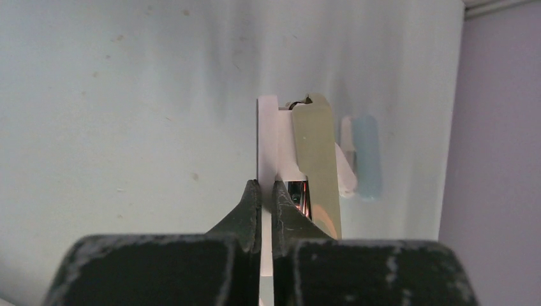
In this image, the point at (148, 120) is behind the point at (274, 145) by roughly 3.1 inches.
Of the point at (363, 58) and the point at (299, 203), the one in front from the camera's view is the point at (299, 203).
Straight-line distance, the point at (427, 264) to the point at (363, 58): 15.2 inches.
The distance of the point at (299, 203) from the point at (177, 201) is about 5.0 inches.
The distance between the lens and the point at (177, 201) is 9.0 inches.
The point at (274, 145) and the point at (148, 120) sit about 5.0 inches from each other.
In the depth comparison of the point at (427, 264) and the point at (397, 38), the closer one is the point at (427, 264).
